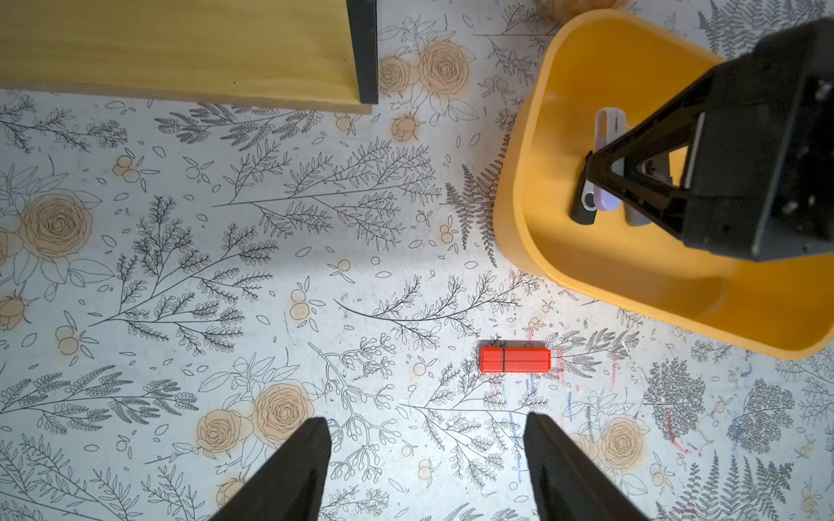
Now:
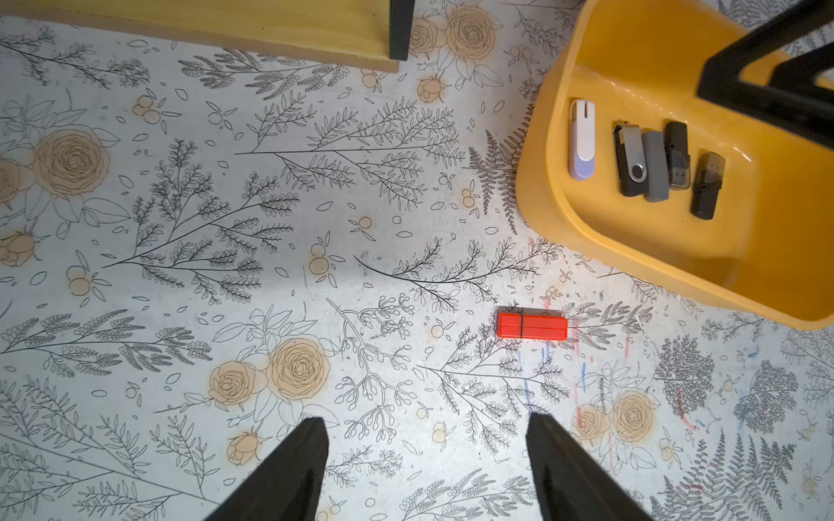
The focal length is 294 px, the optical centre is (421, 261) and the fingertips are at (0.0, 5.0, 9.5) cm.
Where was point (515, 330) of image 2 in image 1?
[497, 364]
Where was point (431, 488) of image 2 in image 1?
out of view
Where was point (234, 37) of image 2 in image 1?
[207, 93]
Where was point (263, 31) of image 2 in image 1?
[235, 85]
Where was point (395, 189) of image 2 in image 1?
[372, 230]
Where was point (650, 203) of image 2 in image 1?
[632, 228]
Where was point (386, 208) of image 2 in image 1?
[365, 250]
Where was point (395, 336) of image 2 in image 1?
[378, 376]
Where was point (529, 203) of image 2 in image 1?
[504, 241]
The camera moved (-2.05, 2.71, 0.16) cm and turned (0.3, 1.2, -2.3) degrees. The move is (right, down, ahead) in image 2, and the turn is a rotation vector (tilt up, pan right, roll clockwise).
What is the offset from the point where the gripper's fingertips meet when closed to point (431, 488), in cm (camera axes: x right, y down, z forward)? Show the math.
Match in image 1: out of view, so can't triangulate
Estimated depth ≈ 20.7 cm
Right of the camera ≈ 0.7 cm
Down from the camera ≈ 15.0 cm
From the fingertips = (right, down, depth) − fingertips = (0.7, 15.0, 20.7) − (0.0, 5.0, 9.5) = (0.7, 10.0, 11.2) cm
Between the fingers? no
